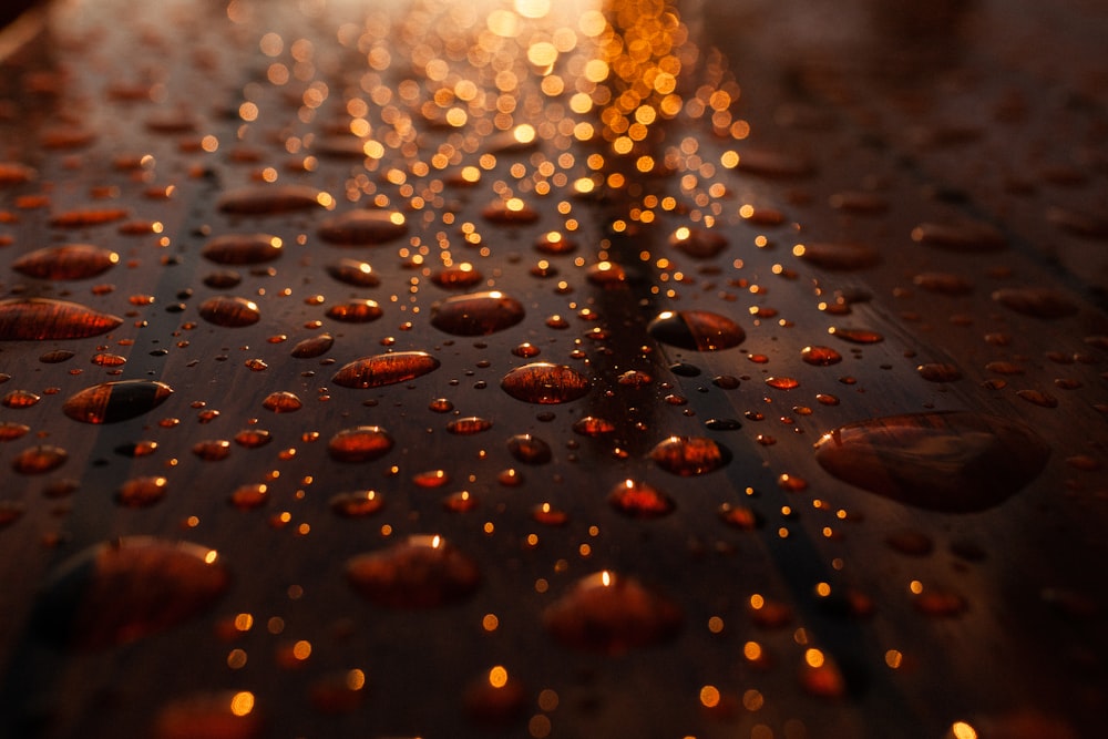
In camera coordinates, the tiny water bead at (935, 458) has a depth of 65 millimetres.
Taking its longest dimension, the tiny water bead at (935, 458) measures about 15 millimetres.
